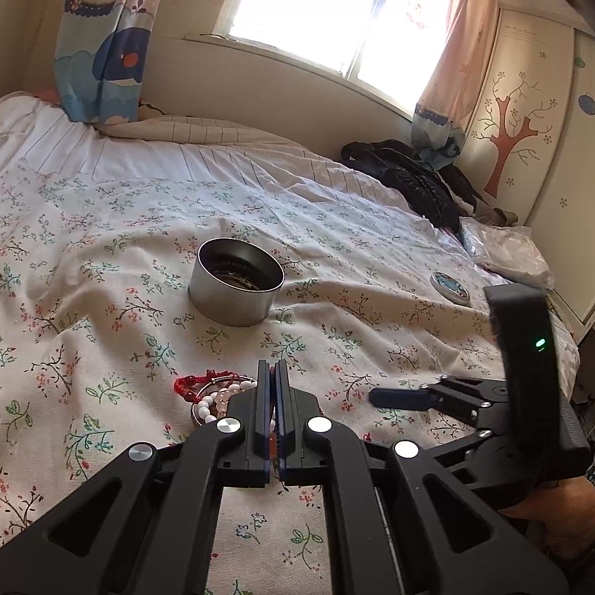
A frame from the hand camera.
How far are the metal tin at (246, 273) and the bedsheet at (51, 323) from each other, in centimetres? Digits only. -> 23.6
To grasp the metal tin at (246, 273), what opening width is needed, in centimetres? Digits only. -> 9.0
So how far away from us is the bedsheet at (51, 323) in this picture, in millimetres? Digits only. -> 216
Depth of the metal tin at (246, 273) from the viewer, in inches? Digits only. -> 13.9
